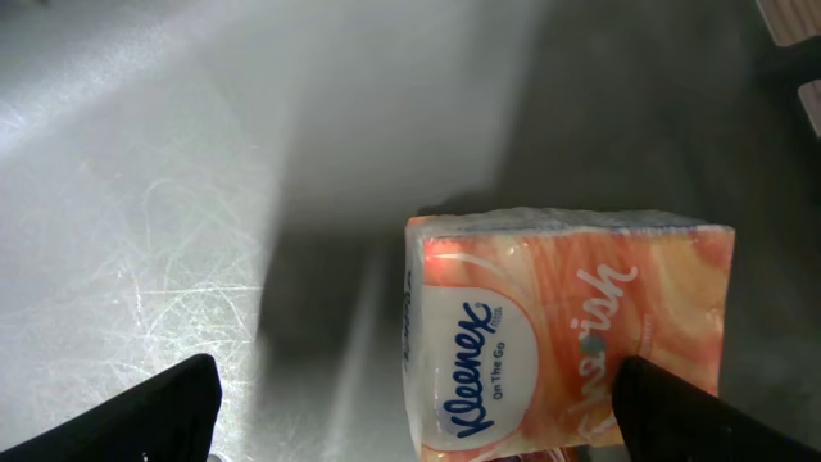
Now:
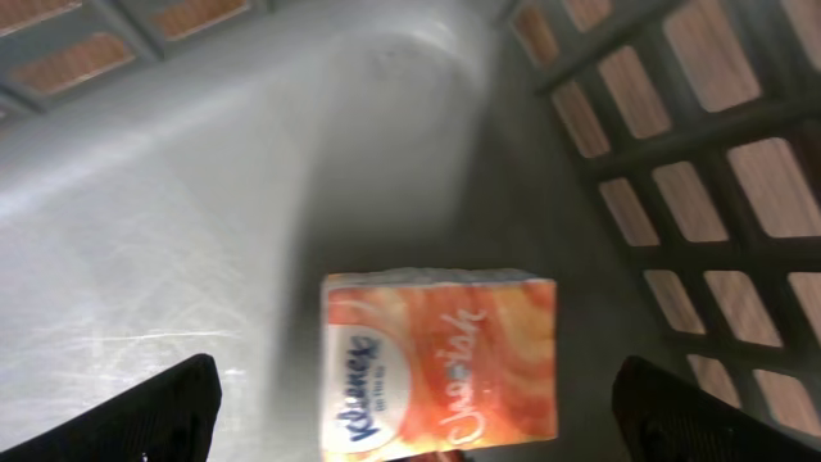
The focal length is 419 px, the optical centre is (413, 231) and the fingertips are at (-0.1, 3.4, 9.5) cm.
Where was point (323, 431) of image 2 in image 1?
[415, 422]
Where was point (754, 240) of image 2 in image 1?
out of view
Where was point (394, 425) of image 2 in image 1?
[514, 417]
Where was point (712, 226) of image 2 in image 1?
out of view
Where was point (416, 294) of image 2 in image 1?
[544, 244]
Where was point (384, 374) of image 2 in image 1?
[505, 353]
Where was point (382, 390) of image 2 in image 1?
[502, 373]
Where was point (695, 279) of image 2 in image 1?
out of view
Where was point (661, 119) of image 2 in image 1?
out of view
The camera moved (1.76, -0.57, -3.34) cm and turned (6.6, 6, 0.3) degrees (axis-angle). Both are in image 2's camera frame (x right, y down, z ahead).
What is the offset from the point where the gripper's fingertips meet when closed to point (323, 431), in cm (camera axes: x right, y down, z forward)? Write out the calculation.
Same point in image 1: (415, 422)
Lens distortion: small
With the camera's turn undone = (415, 422) rotated by (-6.6, -6, -0.3) degrees = (371, 485)
Parallax in y = 485 - 431 = 54 px
Pixels from centre = 485 - 231 = 254 px
Depth = (focal length · move down - pixels from centre · move ahead) / parallax = (419 · (-0.57) - 254 · (-3.34)) / 54 = (-238.83 - (-848.36)) / 54 = 609.53 / 54 = 11.3 cm
Right of the camera = (x - centre x) · depth / focal length = (323 - 413) · 11.3 / 419 = -2.4 cm
Down from the camera = (y - centre y) · depth / focal length = (431 - 231) · 11.3 / 419 = 5.4 cm
Offset = (right, down, depth) - fingertips = (-2.4, 5.4, 11.3) - (-0.1, 3.4, 9.5) = (-2.3, 2.0, 1.8) cm
Would closing now pinch that exact spot? no
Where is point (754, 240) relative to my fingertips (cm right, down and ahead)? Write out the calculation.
Same point in image 1: out of view, so can't triangulate
Estimated depth ≈ 11.1 cm
Right of the camera ≈ 9.2 cm
Down from the camera ≈ 0.2 cm
Offset = (right, down, depth) - fingertips = (9.2, 0.2, 11.1) - (-0.1, 3.4, 9.5) = (9.3, -3.2, 1.6) cm
Would closing now pinch that exact spot? no
